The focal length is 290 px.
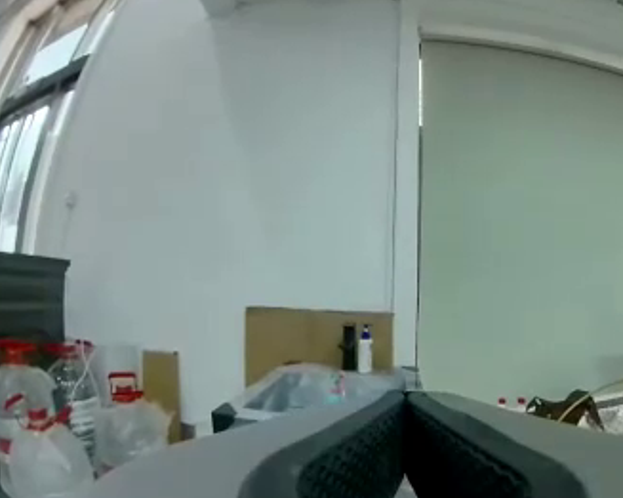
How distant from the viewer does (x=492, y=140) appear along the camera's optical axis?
1.15 m

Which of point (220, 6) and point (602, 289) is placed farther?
point (220, 6)

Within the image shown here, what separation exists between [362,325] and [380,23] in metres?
1.45

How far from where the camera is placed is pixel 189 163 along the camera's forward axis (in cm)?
138.7

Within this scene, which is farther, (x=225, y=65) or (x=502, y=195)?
(x=225, y=65)

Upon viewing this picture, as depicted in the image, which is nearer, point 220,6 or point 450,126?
point 450,126

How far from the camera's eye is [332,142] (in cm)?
121.3

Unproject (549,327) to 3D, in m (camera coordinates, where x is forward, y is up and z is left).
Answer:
(1.004, -0.381, -1.081)

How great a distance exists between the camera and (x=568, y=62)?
105.4 cm

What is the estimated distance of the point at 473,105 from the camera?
1191 millimetres

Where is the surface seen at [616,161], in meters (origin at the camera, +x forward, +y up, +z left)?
(0.947, 0.504, -1.595)

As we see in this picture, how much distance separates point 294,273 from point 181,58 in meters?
1.38

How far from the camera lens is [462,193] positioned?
1173 mm

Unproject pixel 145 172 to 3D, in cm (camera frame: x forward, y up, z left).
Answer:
(145.9, 38.2, 86.8)

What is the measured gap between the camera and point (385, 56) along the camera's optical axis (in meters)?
1.19

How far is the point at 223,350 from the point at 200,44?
1.59 meters

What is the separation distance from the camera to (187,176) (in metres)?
1.38

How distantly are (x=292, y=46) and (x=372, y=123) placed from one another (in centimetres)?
61.0

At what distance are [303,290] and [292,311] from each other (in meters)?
0.10

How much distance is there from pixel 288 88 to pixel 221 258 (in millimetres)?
828

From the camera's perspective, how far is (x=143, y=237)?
4.674 ft
